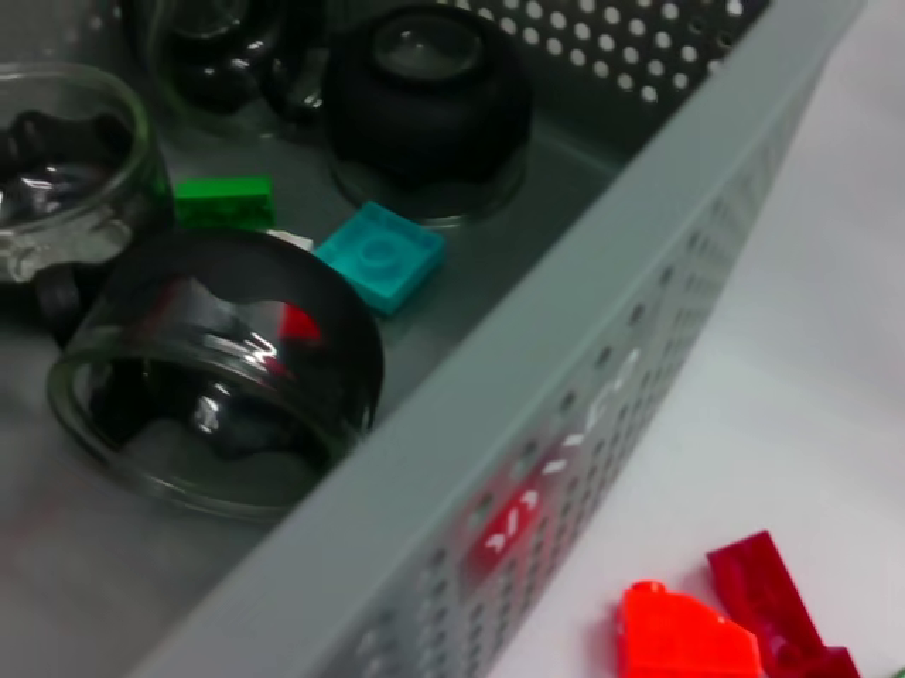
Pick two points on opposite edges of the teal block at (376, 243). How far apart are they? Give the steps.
Physical span ≈ 3.3 cm
Endpoints: (351, 219), (419, 284)
Span in pixels = √((419 − 351)² + (284 − 219)²) = 94 px
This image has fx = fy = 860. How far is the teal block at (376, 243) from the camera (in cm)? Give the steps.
Distance = focal length × physical span / span in pixels = 860 × 3.3 / 94 = 30.2 cm
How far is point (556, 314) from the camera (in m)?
0.086
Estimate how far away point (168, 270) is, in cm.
19.2
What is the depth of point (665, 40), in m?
0.282
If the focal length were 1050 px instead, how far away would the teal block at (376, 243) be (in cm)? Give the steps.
Distance = focal length × physical span / span in pixels = 1050 × 3.3 / 94 = 36.9 cm
